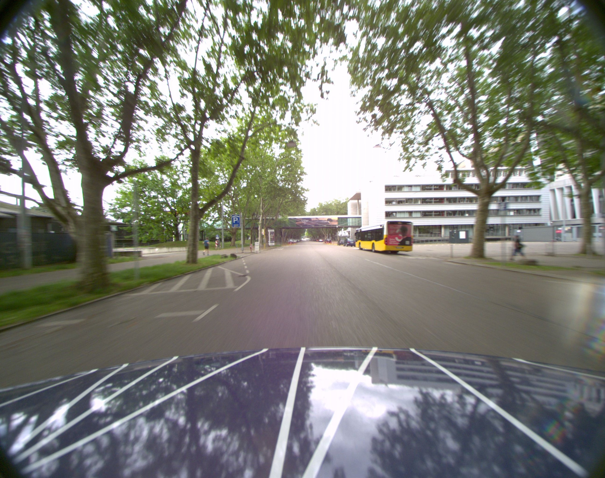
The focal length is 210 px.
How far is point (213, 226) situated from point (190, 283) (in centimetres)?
2998

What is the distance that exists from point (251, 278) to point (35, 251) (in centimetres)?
1338

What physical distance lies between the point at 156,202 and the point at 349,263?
3497cm

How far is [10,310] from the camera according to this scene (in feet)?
17.9

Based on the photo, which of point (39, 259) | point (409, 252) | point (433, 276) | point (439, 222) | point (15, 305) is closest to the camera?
point (15, 305)

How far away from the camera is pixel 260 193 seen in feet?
113

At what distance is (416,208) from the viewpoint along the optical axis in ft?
155

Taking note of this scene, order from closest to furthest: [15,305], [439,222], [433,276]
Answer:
[15,305], [433,276], [439,222]

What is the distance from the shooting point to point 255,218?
202 ft

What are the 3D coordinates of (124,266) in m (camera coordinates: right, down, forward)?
(-11.56, 1.65, 13.73)

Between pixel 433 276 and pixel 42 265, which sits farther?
pixel 42 265

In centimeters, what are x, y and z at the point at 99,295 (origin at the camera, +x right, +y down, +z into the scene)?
(-682, 179, 709)

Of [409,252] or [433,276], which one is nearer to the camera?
[433,276]

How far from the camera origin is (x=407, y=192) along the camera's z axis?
156ft

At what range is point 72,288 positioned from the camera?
7.17 metres

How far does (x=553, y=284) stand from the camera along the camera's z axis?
7.39 m

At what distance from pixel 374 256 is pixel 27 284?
1965cm

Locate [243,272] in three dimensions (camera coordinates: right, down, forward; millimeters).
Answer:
(-3218, 1675, 11405)

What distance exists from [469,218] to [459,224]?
2.33 metres

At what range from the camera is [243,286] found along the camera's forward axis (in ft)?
26.1

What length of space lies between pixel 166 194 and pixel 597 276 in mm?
39988

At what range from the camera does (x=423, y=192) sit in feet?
155

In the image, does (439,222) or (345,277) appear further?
(439,222)
